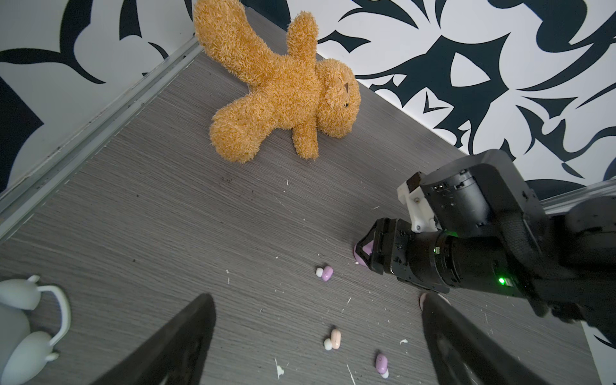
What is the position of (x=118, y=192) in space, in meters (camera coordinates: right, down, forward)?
(-0.258, 0.011, 0.280)

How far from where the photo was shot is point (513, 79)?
1.788ft

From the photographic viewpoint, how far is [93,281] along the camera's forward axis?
0.781 feet

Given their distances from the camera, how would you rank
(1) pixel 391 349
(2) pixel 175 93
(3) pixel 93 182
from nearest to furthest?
(3) pixel 93 182 → (1) pixel 391 349 → (2) pixel 175 93

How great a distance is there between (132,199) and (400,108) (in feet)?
2.262

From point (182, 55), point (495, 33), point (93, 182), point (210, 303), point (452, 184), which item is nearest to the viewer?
point (210, 303)

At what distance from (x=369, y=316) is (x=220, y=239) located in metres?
0.258

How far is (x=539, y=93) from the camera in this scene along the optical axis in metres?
0.553

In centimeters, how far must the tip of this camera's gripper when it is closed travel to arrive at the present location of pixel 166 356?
5.4

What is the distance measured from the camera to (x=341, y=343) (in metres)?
0.314

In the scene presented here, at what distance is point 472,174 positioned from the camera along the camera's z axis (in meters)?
0.174

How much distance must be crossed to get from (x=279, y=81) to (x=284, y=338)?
35.7 cm

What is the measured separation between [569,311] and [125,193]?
45.2 centimetres

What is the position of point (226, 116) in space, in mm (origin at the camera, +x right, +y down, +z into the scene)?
(-121, -86, 292)

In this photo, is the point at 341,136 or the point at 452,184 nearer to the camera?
the point at 452,184

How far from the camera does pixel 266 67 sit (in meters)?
0.330

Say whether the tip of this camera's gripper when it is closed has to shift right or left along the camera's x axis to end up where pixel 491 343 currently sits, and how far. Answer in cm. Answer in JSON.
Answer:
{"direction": "right", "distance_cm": 5.4}

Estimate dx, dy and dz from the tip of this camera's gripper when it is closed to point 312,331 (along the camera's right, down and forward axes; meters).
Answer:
(-0.004, 0.144, 0.211)

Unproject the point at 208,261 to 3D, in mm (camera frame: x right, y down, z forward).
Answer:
(-145, 98, 288)

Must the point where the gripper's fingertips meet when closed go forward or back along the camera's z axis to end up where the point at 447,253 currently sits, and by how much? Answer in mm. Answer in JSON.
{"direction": "forward", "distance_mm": 129}

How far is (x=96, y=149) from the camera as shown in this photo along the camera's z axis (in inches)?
11.67

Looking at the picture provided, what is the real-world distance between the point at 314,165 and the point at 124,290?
1.043 feet

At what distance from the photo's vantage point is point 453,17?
0.484 m

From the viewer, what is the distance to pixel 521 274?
0.173 meters

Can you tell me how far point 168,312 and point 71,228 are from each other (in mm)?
143

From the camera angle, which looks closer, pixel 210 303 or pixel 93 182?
pixel 210 303

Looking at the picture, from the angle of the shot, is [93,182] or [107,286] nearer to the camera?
[107,286]
